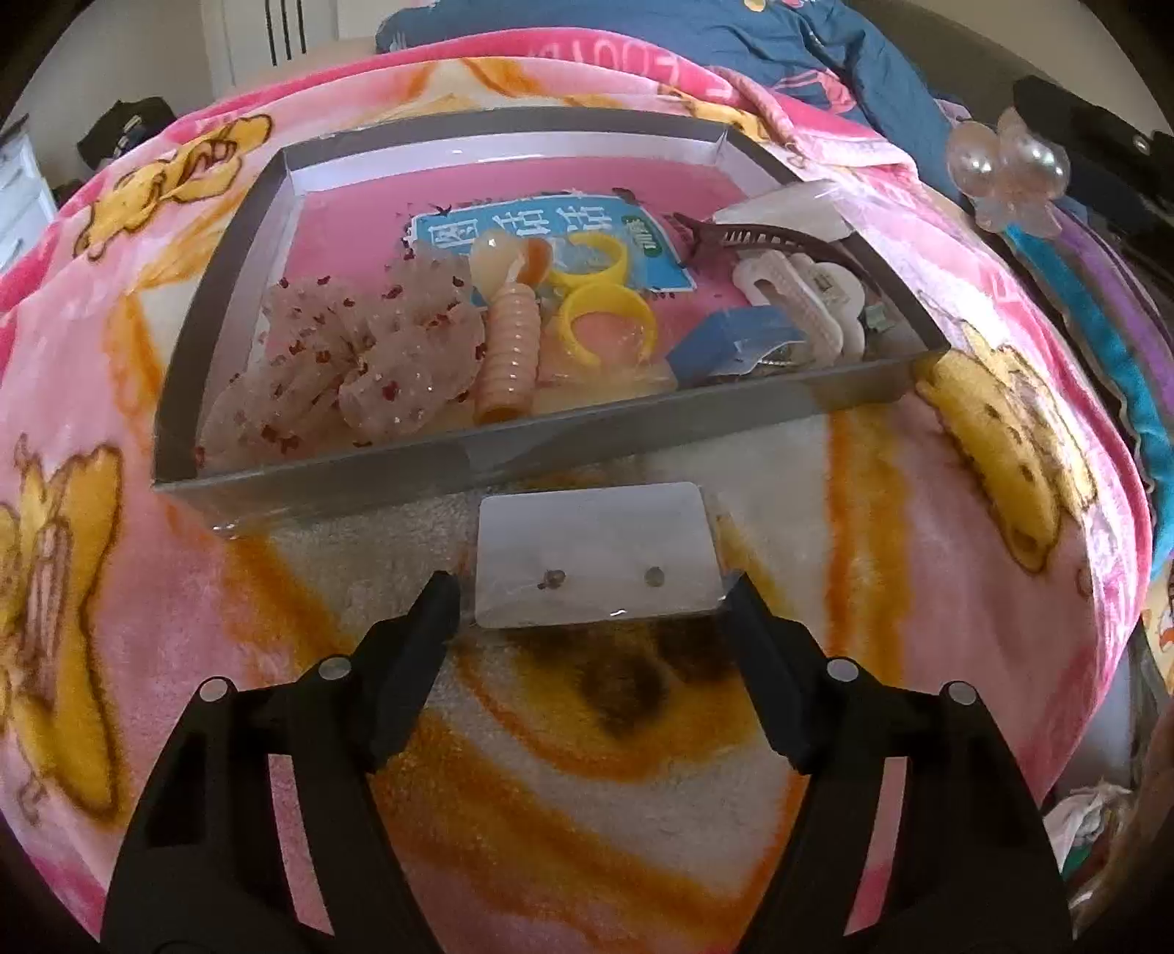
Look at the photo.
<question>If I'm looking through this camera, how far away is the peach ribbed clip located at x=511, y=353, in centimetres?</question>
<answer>13.4 cm</answer>
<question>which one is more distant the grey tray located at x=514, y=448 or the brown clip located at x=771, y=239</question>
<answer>The brown clip</answer>
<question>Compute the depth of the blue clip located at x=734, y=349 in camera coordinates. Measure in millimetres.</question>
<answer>127 mm</answer>
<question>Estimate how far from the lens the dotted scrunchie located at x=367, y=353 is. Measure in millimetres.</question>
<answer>112 mm</answer>
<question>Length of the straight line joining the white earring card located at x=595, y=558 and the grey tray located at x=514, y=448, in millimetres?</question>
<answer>34 mm</answer>
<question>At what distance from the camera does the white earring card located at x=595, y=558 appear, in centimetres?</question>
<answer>11.3 cm</answer>
